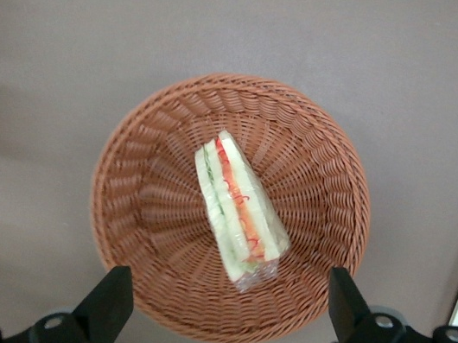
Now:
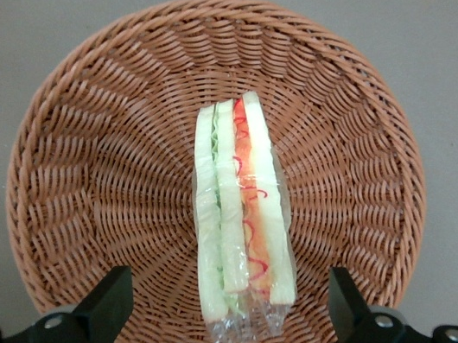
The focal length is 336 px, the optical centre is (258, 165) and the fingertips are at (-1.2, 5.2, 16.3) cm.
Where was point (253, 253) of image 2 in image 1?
[249, 235]
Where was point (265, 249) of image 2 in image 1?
[254, 231]
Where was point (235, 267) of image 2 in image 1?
[238, 246]
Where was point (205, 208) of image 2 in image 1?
[215, 217]
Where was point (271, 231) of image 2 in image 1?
[256, 219]
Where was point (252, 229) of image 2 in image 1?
[245, 222]
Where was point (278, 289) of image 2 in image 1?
[268, 251]
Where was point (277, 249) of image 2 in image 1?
[261, 228]
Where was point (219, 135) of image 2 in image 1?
[211, 167]
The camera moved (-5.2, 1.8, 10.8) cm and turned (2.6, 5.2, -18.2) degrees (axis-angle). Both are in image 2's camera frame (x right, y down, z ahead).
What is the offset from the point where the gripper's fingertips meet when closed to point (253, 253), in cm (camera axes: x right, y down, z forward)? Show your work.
In image 1: (249, 235)
Lens distortion: small
With the camera's turn undone = (249, 235) rotated by (-2.6, -5.2, 18.2) degrees = (194, 240)
Shift in x = 194 - 253 = -59 px
Pixels from centre = 194 - 258 = -64 px
Depth = (focal length × move right - pixels from centre × move ahead) / shift = (336 × (-5.2) - (-64) × 10.8) / (-59) = (-1747.2 - (-691.2)) / (-59) = -1056 / (-59) = 17.9 cm
Right of the camera = (x - centre x) × depth / focal length = (253 - 258) × 17.9 / 336 = -0.3 cm
Down from the camera = (y - centre y) × depth / focal length = (253 - 165) × 17.9 / 336 = 4.7 cm
From the fingertips = (right, down, depth) - fingertips = (-0.3, 4.7, 17.9) - (-1.2, 5.2, 16.3) = (0.9, -0.5, 1.6) cm
Between the fingers? no
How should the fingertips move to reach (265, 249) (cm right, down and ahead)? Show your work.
In image 1: (254, 231)
Lens distortion: small
With the camera's turn undone = (254, 231) rotated by (-2.6, -5.2, 18.2) degrees = (200, 238)
Shift in x = 200 - 265 = -65 px
Pixels from centre = 200 - 258 = -58 px
Depth = (focal length × move right - pixels from centre × move ahead) / shift = (336 × (-5.2) - (-58) × 10.8) / (-65) = (-1747.2 - (-626.4)) / (-65) = -1120.8 / (-65) = 17.2 cm
Right of the camera = (x - centre x) × depth / focal length = (265 - 258) × 17.2 / 336 = 0.4 cm
Down from the camera = (y - centre y) × depth / focal length = (249 - 165) × 17.2 / 336 = 4.3 cm
From the fingertips = (right, down, depth) - fingertips = (0.4, 4.3, 17.2) - (-1.2, 5.2, 16.3) = (1.6, -0.9, 0.9) cm
Between the fingers? maybe
